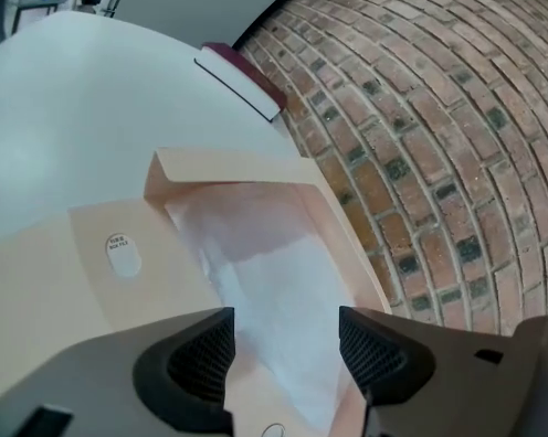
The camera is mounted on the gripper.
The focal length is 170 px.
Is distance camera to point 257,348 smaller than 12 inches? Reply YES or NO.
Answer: YES
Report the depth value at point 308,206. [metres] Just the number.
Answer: 0.27
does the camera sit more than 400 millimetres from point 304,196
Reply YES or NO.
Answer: NO
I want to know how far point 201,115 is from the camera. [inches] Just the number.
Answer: 10
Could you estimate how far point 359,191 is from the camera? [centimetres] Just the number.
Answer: 35
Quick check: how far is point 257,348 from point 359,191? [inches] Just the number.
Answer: 14
